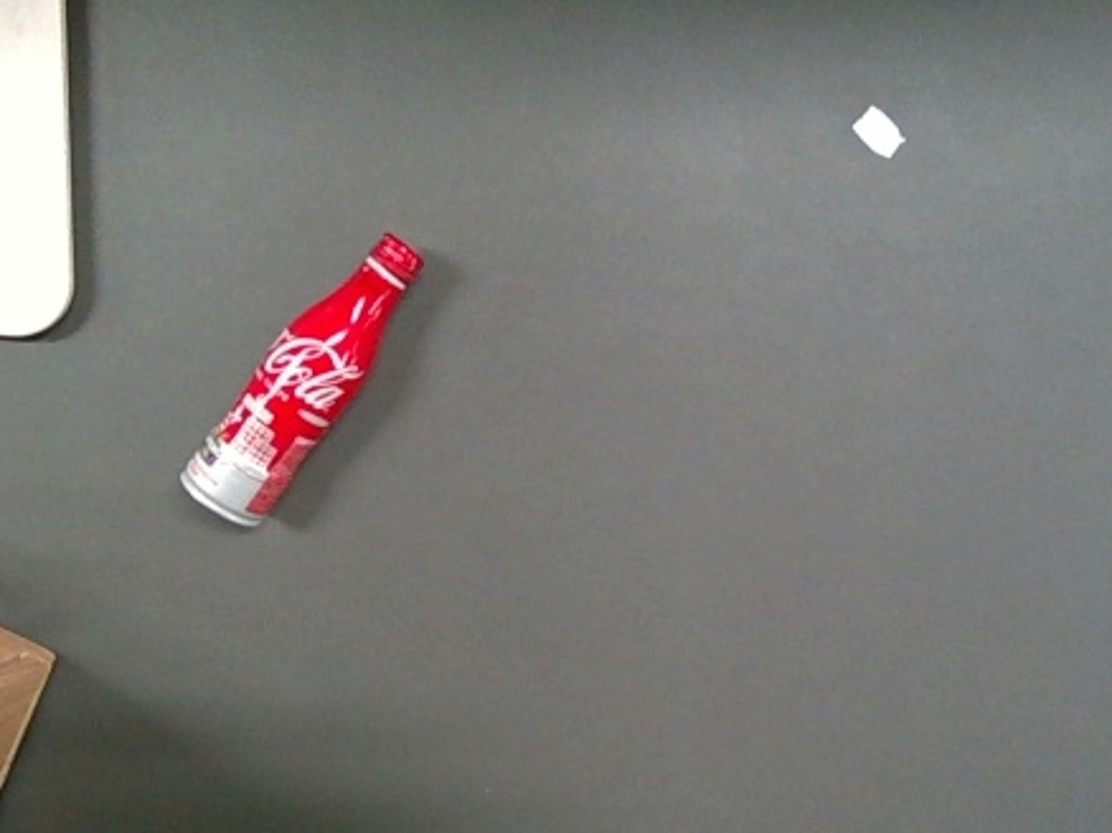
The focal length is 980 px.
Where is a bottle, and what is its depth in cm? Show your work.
Pixel: (308, 379)
Edge pixels: (212, 512), (403, 243)
Apparent span = √((403 − 212)² + (512 − 243)²) = 330 px
Actual span ≈ 18.7 cm
Distance = focal length × actual span / apparent span = 980 × 18.7 / 330 = 55.5 cm
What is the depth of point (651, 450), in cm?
60.2
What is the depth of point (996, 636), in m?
0.625
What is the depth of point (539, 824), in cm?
63.5
